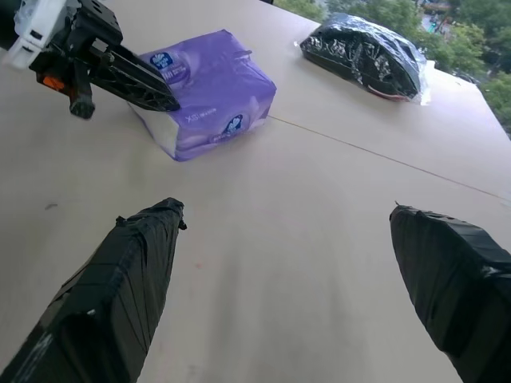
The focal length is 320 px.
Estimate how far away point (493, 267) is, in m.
0.061
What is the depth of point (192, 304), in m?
0.196
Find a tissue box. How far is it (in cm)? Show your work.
Location: (224, 93)
Opposite edges: (178, 44), (225, 141)
Size in the image = sqrt((225 - 178)**2 + (141 - 44)**2) = 108 px
Physical size ~ 9.6 cm
Distance from the camera = focal length * physical size / size in the image = 320 * 9.6 / 108 = 28.4 cm
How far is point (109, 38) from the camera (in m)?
0.199
